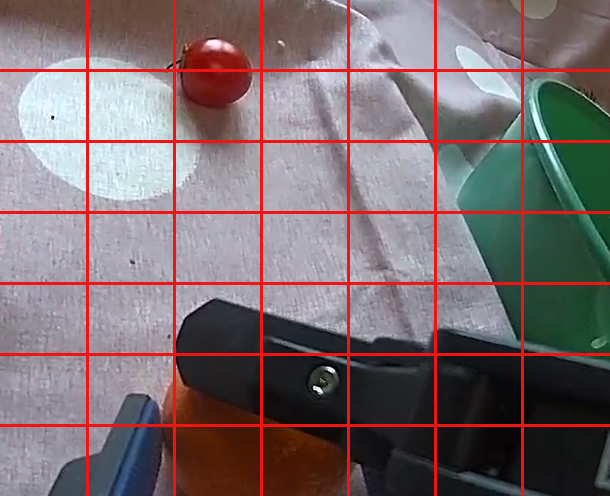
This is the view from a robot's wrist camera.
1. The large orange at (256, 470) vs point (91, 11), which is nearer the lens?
The large orange at (256, 470).
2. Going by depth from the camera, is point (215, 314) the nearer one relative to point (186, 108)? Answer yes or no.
Yes.
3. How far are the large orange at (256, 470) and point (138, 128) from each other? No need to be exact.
14 centimetres.
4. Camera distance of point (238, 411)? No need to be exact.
11 centimetres.
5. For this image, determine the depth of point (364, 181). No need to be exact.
22 centimetres.
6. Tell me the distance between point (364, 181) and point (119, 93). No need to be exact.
10 centimetres.
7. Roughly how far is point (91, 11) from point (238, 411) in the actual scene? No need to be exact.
18 centimetres.
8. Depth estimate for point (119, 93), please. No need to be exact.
20 centimetres.
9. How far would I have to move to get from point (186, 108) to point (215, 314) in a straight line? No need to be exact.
13 centimetres.
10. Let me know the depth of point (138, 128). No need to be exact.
20 centimetres.
